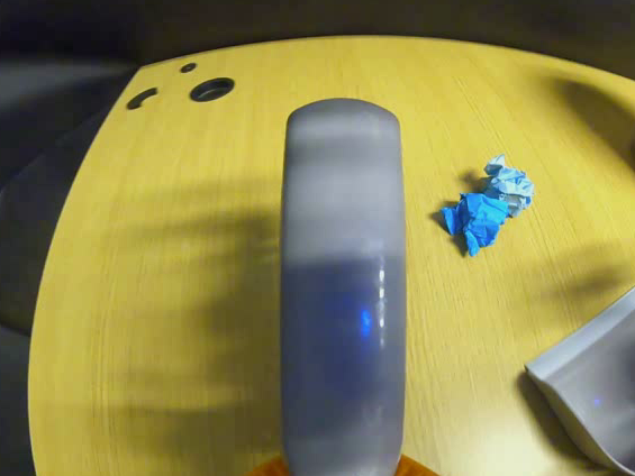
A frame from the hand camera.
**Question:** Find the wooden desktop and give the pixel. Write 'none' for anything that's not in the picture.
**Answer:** (x=163, y=328)

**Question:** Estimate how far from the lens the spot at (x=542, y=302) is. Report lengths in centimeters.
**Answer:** Roughly 22 centimetres from the viewpoint.

